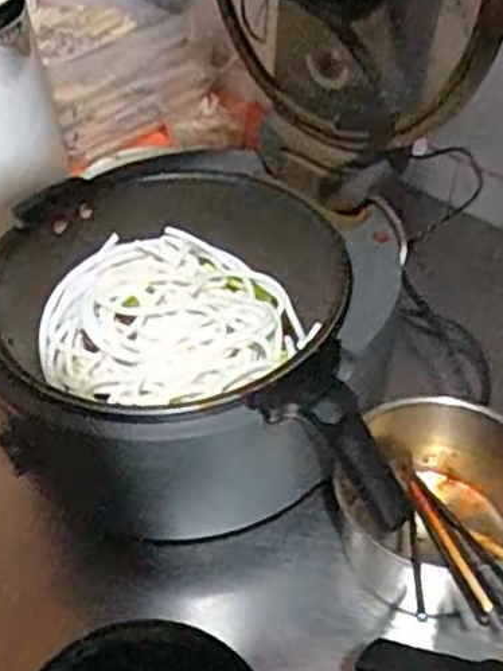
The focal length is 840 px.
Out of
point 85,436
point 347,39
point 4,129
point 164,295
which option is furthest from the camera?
point 4,129

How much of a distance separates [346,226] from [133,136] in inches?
15.12

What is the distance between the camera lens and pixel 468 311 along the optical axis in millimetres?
936

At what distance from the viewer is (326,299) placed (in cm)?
70.9

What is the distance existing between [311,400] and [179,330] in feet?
0.517

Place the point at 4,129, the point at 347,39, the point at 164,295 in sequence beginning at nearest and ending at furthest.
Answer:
the point at 347,39
the point at 164,295
the point at 4,129

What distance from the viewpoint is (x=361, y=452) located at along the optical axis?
568 millimetres

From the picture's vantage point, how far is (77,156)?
97.2cm

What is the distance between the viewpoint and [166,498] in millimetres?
592

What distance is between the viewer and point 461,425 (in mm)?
678

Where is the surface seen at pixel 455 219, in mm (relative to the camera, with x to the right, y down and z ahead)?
(226, -127, 958)

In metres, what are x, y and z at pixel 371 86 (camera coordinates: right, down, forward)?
(0.086, -0.178, 0.627)

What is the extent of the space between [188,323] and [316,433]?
0.157 m

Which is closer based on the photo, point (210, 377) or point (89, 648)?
point (89, 648)

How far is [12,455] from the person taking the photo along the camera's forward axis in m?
0.605

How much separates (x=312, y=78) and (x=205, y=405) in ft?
0.925

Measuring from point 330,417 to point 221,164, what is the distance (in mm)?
297

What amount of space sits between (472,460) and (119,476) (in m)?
0.298

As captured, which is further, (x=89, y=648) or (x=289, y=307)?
(x=289, y=307)

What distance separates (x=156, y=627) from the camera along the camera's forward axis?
58.0 cm

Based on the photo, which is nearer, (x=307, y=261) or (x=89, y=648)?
(x=89, y=648)

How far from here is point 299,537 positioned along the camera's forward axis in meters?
0.689

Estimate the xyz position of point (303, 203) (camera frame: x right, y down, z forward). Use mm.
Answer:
(42, -108, 709)
